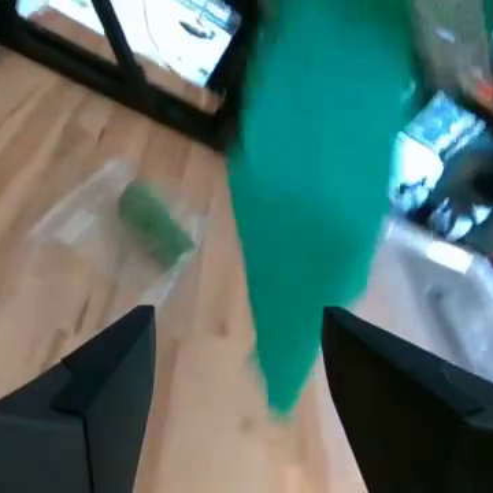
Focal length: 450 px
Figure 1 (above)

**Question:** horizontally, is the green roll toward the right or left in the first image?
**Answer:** left

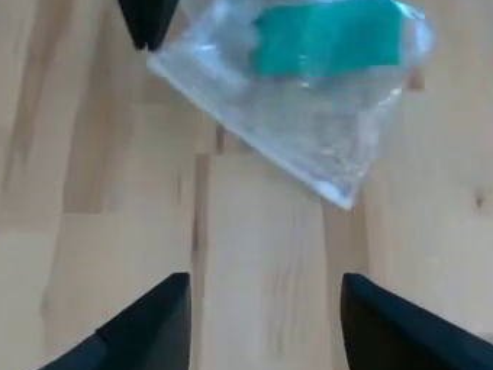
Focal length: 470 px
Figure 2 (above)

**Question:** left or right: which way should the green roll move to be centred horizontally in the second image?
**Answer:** left

